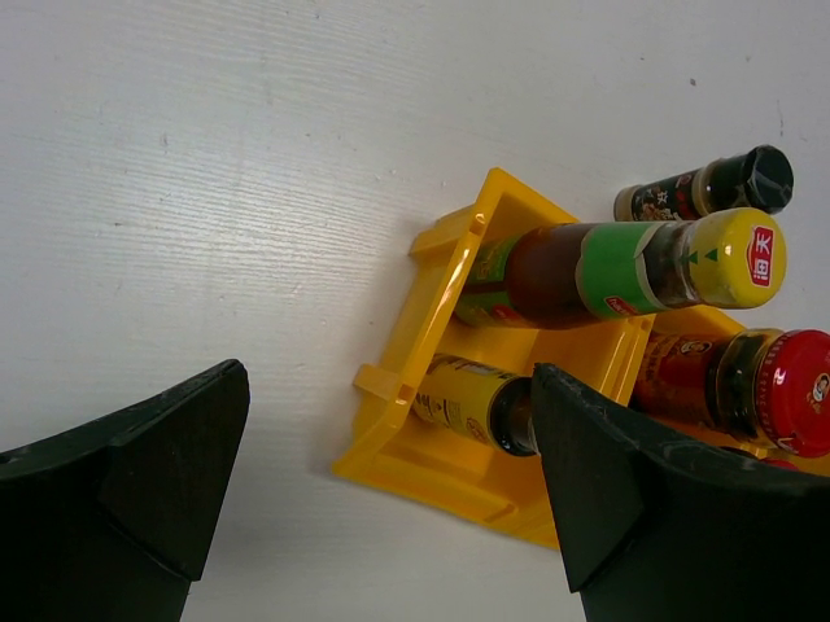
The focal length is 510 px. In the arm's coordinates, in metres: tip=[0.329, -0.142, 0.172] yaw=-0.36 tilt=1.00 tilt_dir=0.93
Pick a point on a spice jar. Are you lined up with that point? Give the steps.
Spice jar: at (566, 275)
Spot straight below the gripper: (289, 360)
Error right in the image ~ 0.093 m
Error up in the image ~ 0.038 m
Image right, in the arm's axes = (cos(yaw), sin(yaw)) = (cos(-0.36), sin(-0.36)) = (0.936, -0.352)
Image up, in the arm's axes = (-sin(yaw), cos(yaw)) = (0.352, 0.936)
Move = error right * image right + error up * image up = 0.093 * (0.936, -0.352) + 0.038 * (0.352, 0.936) = (0.100, 0.003) m
Target = tip + move = (0.329, -0.142) + (0.100, 0.003) = (0.429, -0.139) m
Length of the move = sqrt(0.100**2 + 0.003**2) = 0.100 m
Lined up (within 0.02 m)? 0.100 >= 0.02, so no
